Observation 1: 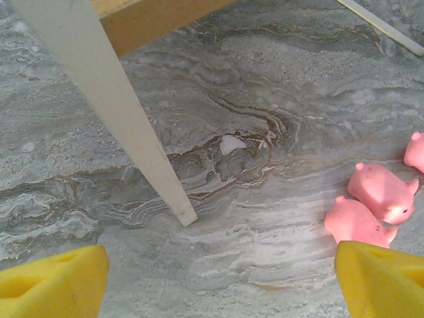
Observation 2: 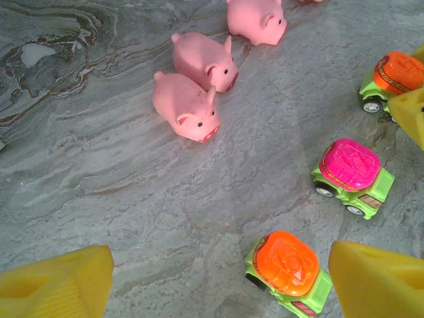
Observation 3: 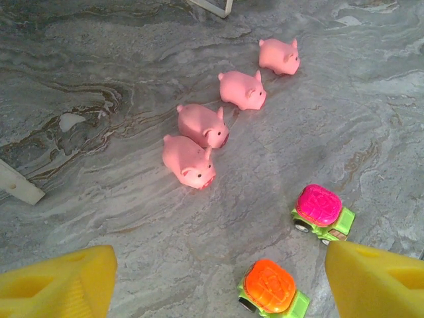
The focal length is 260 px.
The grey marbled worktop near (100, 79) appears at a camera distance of 0.254 m.
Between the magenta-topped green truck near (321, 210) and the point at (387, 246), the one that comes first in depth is the magenta-topped green truck near (321, 210).
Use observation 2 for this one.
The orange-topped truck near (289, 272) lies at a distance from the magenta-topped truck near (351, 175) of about 0.064 m.
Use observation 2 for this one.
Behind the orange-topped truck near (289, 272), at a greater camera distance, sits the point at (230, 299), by 0.027 m.
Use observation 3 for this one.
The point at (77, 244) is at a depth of 0.186 m.
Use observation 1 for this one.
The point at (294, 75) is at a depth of 0.254 m.
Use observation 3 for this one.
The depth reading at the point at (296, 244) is 0.205 m.
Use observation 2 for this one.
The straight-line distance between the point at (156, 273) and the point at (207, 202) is 0.051 m.
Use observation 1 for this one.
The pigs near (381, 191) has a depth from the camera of 0.176 m.
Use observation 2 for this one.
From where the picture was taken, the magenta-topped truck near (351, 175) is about 0.145 m away.
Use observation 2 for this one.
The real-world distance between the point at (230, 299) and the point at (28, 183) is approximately 0.137 m.
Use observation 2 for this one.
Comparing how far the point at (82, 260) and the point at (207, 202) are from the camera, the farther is the point at (207, 202).
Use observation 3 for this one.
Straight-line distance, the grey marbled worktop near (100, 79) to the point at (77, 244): 0.156 m.
